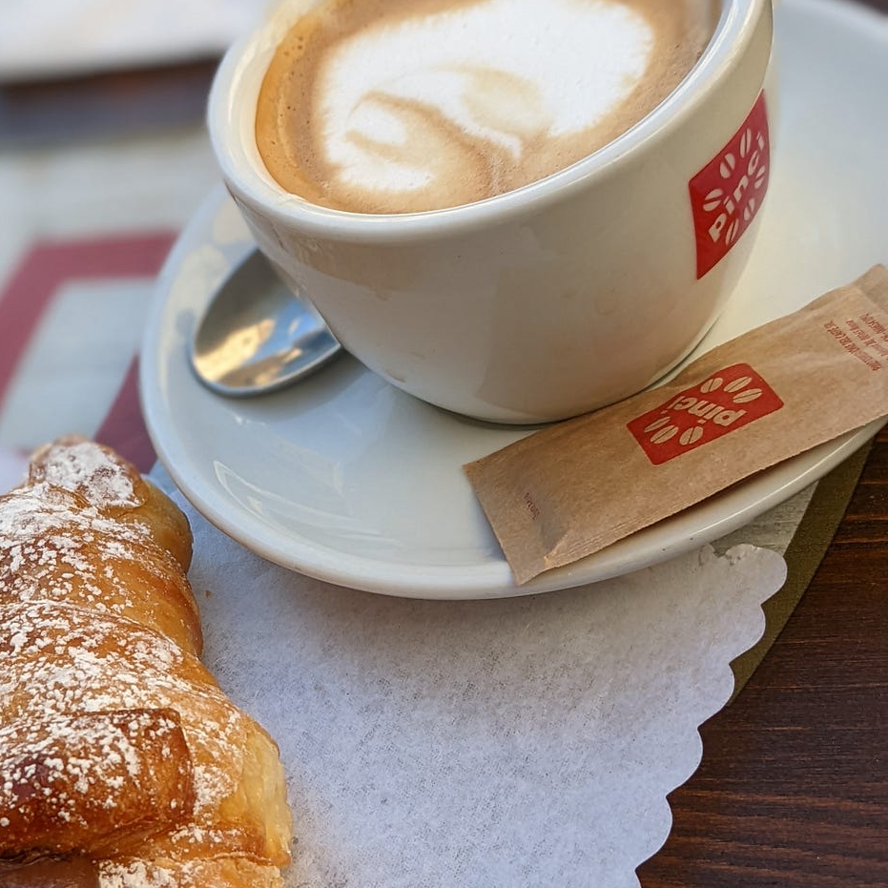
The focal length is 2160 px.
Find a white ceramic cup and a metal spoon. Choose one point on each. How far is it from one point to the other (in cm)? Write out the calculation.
White ceramic cup: pixel (567, 231), depth ~ 33.0 cm
Metal spoon: pixel (258, 335), depth ~ 39.9 cm
Difference in the image plane ~ 4.6 cm
Depth difference = 39.9 - 33.0 = 6.9 cm
Distance = sqrt(difference in the image plane**2 + depth difference**2) = sqrt(4.6**2 + 6.9**2) = 8.3 cm
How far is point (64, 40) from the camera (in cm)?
52.9
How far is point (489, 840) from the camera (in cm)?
33.9
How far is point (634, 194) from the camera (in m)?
0.33
